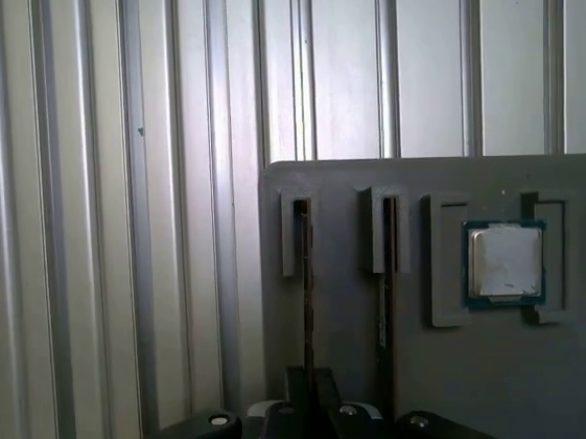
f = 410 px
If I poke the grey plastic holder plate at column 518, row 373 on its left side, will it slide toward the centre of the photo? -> No
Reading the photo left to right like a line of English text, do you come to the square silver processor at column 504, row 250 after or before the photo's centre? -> After
